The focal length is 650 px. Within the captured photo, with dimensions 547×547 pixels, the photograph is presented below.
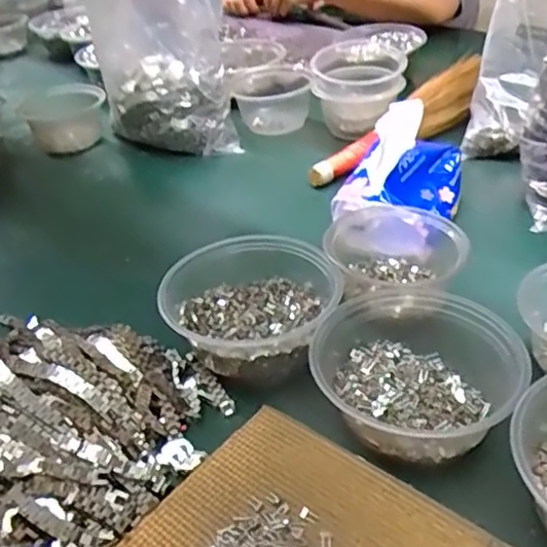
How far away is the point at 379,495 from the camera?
1.287 ft

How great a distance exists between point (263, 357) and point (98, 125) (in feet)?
1.71

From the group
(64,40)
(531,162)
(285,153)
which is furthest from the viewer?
(64,40)

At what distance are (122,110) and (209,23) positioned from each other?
0.493 feet

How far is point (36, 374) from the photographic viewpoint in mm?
433

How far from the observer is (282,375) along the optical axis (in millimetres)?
474

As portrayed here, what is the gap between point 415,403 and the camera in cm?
42.6

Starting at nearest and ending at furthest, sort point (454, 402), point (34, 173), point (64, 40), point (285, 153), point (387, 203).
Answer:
point (454, 402) → point (387, 203) → point (34, 173) → point (285, 153) → point (64, 40)

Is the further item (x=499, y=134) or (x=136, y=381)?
(x=499, y=134)

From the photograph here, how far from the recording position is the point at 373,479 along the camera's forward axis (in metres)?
0.40

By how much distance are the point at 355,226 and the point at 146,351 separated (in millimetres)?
219

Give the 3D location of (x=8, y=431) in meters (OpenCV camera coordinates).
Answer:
(-0.164, 0.098, 0.404)

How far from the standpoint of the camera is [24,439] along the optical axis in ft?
1.32

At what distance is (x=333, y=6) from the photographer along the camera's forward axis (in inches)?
45.35

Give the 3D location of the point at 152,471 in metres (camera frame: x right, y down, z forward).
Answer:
(-0.075, 0.123, 0.406)

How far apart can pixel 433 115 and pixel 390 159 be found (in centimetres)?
21.7

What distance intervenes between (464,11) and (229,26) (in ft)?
1.35

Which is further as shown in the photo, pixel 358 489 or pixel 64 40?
pixel 64 40

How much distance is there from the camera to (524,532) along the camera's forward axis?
37.9cm

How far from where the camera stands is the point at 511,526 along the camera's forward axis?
38.6cm

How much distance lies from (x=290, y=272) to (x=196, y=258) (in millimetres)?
95

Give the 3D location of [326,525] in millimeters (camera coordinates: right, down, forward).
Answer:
(31, 146, 376)
